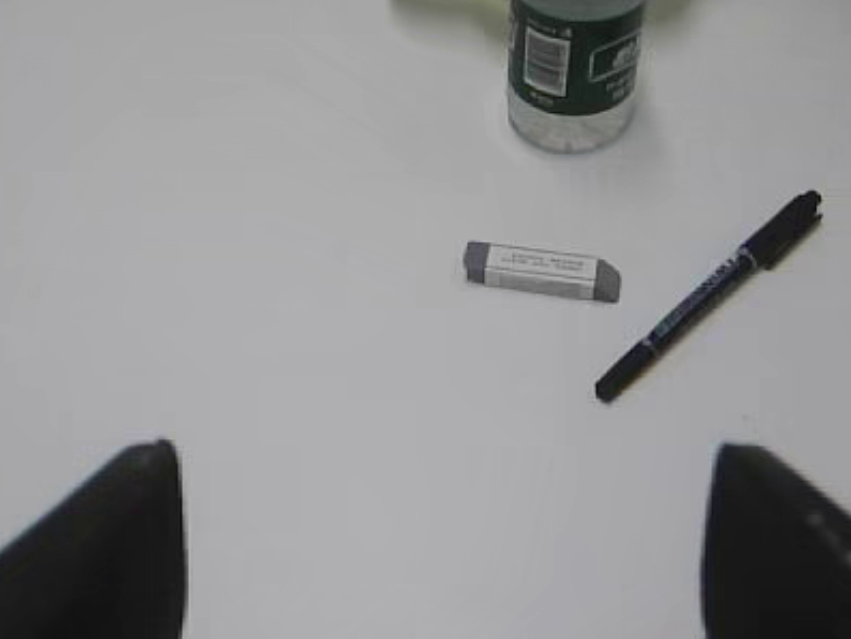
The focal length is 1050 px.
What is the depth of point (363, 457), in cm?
39.2
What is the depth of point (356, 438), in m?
0.40
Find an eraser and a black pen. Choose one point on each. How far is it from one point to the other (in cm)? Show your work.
Eraser: pixel (571, 275), depth ≈ 43.2 cm
Black pen: pixel (770, 243), depth ≈ 44.0 cm
Difference in the image plane ≈ 8.5 cm
Depth difference = 44.0 - 43.2 = 0.8 cm
Total distance = sqrt(difference in the image plane^2 + depth difference^2) = sqrt(8.5^2 + 0.8^2) = 8.5 cm
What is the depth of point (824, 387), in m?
0.40
